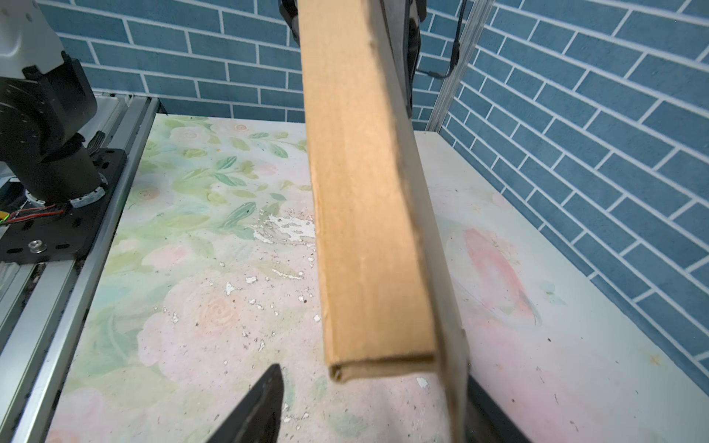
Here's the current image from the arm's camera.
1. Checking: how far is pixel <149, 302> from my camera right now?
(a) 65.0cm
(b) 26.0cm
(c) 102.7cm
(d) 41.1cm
(b) 26.0cm
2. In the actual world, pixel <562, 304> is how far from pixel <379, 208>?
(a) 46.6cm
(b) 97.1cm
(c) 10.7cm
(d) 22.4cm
(a) 46.6cm
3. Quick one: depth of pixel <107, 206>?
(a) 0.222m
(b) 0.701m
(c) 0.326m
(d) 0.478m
(c) 0.326m
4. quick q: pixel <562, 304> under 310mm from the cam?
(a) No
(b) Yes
(a) No
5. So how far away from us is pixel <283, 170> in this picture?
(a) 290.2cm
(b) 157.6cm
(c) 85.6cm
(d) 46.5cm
(d) 46.5cm
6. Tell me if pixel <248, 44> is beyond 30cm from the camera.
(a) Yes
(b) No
(a) Yes
